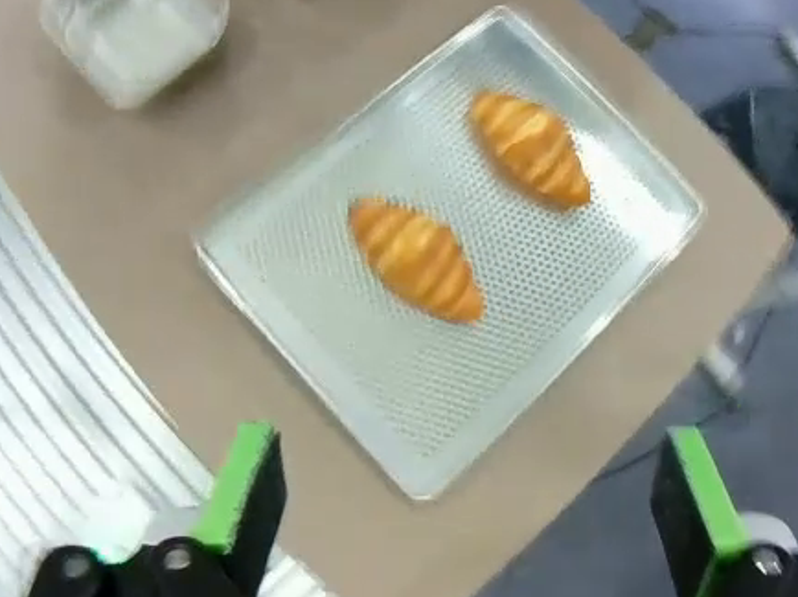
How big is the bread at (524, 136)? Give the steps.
Real size: about 14.6 cm
Opposite edges: (480, 92), (590, 201)
Size in pixels = sqrt((590 - 480)^2 + (201 - 92)^2) = 155 px
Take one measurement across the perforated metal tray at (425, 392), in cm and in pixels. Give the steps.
Real size: about 30.5 cm
Opposite edges: (346, 124), (569, 363)
Size in pixels = sqrt((569 - 346)^2 + (363 - 124)^2) = 327 px
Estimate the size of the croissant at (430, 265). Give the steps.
Real size: about 12.9 cm
Opposite edges: (350, 222), (480, 293)
Size in pixels = sqrt((480 - 350)^2 + (293 - 222)^2) = 148 px
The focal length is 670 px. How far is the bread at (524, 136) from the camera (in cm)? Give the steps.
Depth = focal length * real size / size in pixels = 670 * 14.6 / 155 = 63.1 cm
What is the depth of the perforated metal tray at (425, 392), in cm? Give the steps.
Depth = focal length * real size / size in pixels = 670 * 30.5 / 327 = 62.5 cm
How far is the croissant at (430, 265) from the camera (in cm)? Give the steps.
Depth = focal length * real size / size in pixels = 670 * 12.9 / 148 = 58.4 cm
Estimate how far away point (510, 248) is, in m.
0.622
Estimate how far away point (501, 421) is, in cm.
57.9
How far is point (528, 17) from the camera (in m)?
0.691
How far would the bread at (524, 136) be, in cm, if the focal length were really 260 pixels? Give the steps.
Depth = focal length * real size / size in pixels = 260 * 14.6 / 155 = 24.5 cm
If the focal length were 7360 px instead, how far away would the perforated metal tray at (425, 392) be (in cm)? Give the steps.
Depth = focal length * real size / size in pixels = 7360 * 30.5 / 327 = 686.5 cm
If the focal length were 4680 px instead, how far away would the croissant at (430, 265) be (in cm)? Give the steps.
Depth = focal length * real size / size in pixels = 4680 * 12.9 / 148 = 407.9 cm
